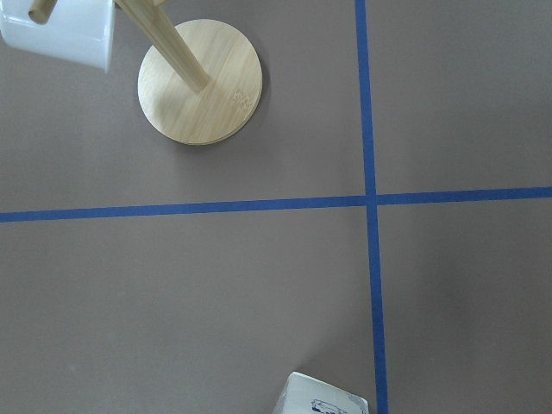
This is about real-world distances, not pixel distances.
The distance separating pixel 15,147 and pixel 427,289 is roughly 44.2 centimeters.
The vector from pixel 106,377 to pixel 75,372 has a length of 3.3 centimeters.
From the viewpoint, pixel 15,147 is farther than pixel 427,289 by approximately 6.1 centimeters.
